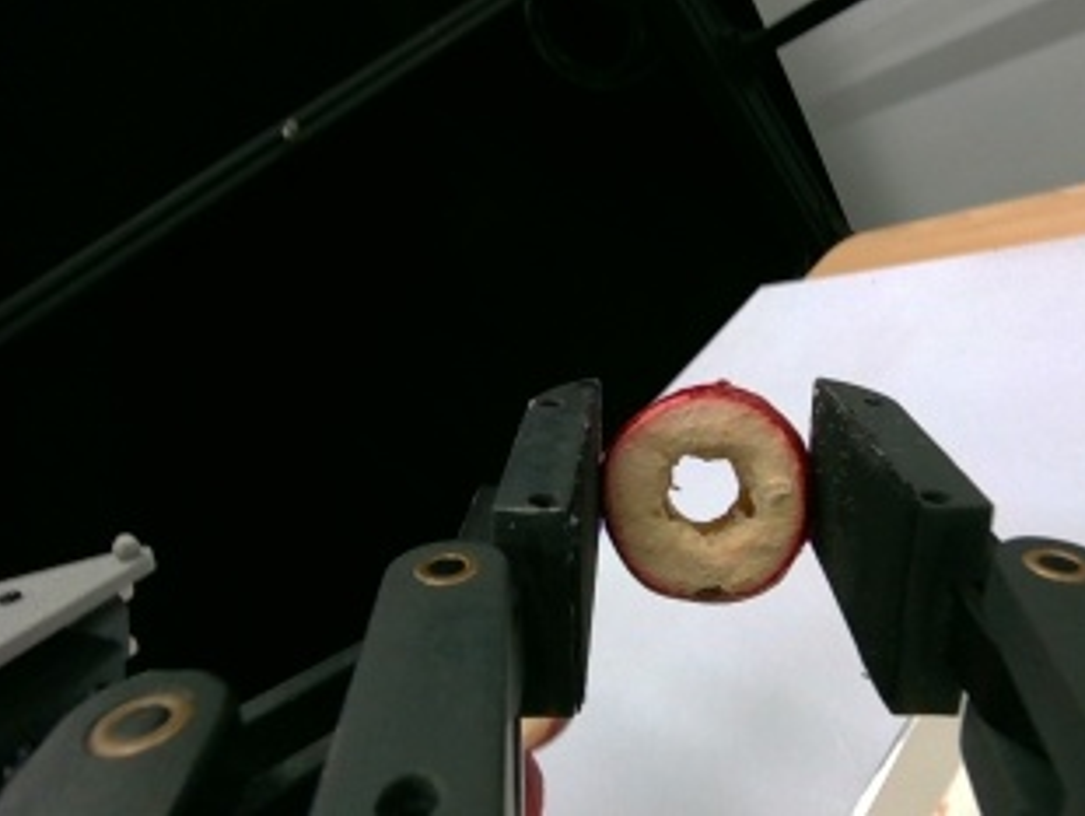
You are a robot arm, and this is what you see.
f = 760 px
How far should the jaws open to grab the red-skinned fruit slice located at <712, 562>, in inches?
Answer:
Maybe 0.9 inches.
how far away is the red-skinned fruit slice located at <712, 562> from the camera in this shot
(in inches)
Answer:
About 3.3 inches from the camera.
